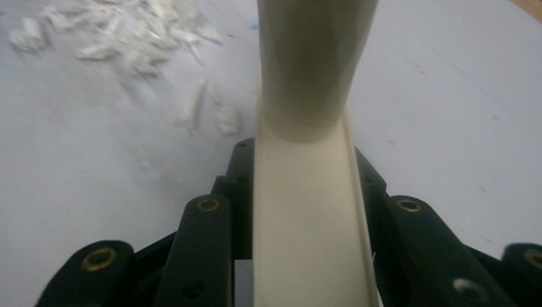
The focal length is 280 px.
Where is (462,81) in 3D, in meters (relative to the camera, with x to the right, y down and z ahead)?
(0.166, -0.062, 0.238)

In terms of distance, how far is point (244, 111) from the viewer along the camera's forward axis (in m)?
0.178

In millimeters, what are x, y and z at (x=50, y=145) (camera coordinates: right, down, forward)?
(-115, -4, 144)

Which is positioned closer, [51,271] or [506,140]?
[51,271]

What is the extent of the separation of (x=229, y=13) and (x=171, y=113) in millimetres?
94

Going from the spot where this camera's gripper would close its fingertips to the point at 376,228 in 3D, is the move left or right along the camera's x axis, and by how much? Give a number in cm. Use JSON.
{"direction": "right", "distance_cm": 2.0}

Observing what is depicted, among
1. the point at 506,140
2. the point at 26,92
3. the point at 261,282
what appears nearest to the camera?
the point at 261,282

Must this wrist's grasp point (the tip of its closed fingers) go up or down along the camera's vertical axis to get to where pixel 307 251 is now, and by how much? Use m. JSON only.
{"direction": "down", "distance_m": 0.017}

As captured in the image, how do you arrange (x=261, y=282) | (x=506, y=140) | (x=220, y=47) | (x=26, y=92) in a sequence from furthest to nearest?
(x=506, y=140) → (x=220, y=47) → (x=26, y=92) → (x=261, y=282)

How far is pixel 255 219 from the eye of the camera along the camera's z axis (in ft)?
0.239

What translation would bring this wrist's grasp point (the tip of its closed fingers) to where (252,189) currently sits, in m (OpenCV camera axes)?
(-0.014, 0.004, -0.031)

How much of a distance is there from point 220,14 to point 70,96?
11.4 centimetres

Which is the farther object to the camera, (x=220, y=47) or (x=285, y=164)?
(x=220, y=47)

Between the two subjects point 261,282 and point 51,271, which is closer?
point 261,282

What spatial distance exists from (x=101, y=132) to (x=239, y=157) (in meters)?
0.102

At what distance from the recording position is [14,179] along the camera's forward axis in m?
0.134

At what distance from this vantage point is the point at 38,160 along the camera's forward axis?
0.140 meters

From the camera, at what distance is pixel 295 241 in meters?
0.069

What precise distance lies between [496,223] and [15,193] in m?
0.287

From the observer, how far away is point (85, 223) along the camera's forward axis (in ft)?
0.440

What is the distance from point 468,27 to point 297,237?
310mm

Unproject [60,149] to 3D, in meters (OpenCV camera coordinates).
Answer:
(-0.110, -0.002, 0.144)

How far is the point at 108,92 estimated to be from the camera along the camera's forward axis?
16.2cm

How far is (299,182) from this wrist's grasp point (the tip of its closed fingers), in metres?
0.033

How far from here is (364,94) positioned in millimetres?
207

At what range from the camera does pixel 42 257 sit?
0.411 feet

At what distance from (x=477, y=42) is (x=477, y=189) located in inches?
6.14
